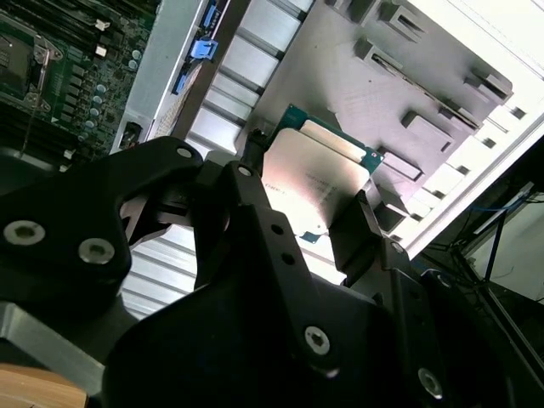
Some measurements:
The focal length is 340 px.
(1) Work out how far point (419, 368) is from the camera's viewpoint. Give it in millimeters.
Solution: 72
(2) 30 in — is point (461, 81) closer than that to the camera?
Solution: Yes.
